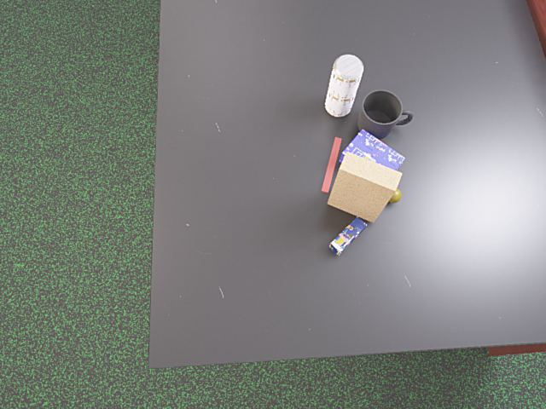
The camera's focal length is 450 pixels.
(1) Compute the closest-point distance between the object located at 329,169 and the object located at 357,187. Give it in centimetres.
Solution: 0.7
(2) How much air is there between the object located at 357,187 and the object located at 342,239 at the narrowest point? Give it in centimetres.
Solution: 1.0
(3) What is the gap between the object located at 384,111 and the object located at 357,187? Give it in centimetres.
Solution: 12.7
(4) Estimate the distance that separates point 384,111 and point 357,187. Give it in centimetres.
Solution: 25.5
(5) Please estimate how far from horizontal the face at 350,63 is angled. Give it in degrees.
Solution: 0
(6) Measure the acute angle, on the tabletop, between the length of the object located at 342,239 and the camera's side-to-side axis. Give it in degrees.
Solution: 45
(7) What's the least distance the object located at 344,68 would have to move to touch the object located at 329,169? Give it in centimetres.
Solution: 4.7
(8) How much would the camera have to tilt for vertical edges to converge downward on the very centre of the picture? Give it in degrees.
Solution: 21
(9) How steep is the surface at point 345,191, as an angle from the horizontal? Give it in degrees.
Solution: 90
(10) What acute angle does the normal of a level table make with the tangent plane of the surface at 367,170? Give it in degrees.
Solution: 90
